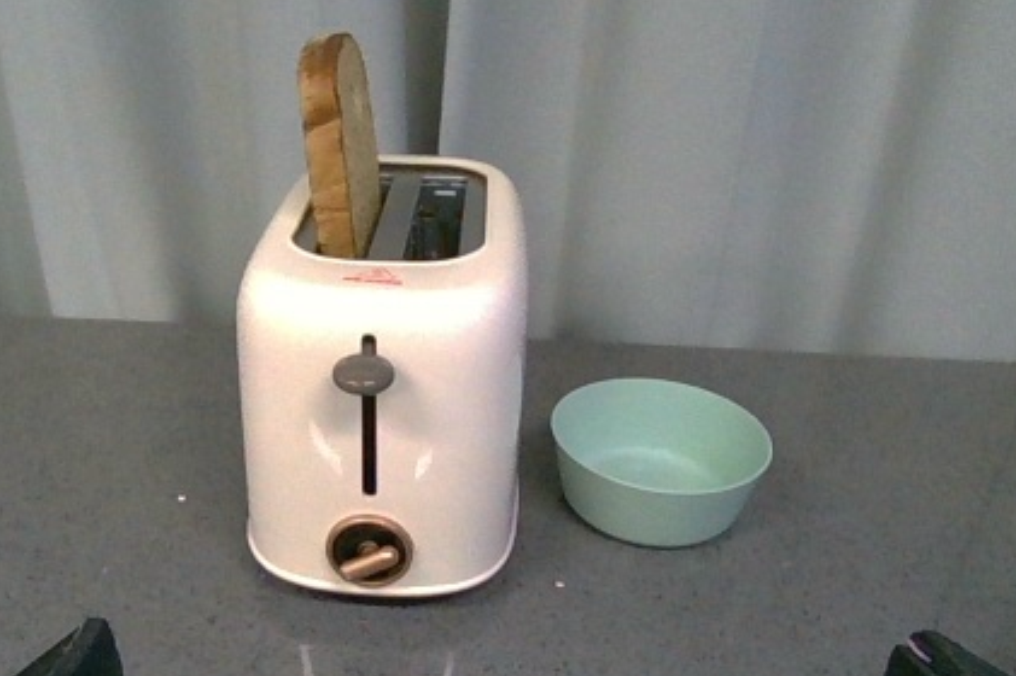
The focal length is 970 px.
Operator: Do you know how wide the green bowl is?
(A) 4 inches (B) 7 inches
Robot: (A) 4 inches
